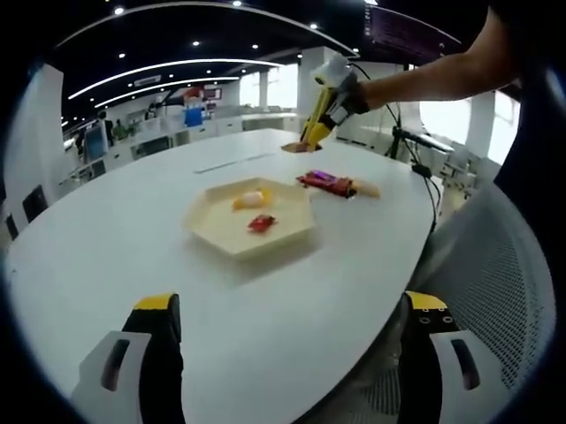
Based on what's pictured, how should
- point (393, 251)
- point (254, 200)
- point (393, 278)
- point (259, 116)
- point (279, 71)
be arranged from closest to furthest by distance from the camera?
point (393, 278) → point (393, 251) → point (254, 200) → point (259, 116) → point (279, 71)

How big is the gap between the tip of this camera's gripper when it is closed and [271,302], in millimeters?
79

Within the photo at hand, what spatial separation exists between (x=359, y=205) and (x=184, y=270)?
13.43 inches

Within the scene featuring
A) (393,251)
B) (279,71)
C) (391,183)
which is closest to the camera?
(393,251)

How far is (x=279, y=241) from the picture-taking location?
23.9cm

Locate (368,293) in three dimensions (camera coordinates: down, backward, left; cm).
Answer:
(9.3, -19.5, -9.4)

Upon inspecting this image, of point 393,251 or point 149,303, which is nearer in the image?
point 149,303

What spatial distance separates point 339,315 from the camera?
17.3 centimetres

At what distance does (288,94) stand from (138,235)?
5577 mm

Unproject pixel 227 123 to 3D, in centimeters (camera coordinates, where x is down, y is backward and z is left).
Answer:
(-130.7, -232.0, 87.4)

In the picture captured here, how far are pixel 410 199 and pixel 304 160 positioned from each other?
0.368 meters

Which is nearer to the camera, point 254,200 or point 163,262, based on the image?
point 163,262

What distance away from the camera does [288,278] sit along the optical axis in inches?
8.54

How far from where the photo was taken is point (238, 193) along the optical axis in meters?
0.372

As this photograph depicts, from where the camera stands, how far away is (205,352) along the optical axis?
130mm

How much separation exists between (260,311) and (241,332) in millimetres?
32

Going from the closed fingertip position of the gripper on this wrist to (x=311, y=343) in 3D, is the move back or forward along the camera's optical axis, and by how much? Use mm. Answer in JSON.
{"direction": "forward", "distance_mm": 24}

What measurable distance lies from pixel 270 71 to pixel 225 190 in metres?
6.119

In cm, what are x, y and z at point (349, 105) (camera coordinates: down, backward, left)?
(-21.4, -30.6, -11.7)

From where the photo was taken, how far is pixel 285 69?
4.278 metres

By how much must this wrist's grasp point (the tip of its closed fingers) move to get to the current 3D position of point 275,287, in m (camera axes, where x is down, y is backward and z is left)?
(0.033, -0.081, 0.014)

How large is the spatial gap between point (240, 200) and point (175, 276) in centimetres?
18.2

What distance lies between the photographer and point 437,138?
2.822 m

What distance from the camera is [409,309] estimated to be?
7.8 centimetres

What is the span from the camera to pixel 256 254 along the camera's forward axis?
0.771 feet

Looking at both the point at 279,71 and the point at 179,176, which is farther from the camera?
the point at 279,71

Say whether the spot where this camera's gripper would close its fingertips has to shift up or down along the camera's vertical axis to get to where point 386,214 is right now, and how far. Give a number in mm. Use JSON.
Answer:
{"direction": "up", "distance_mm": 53}
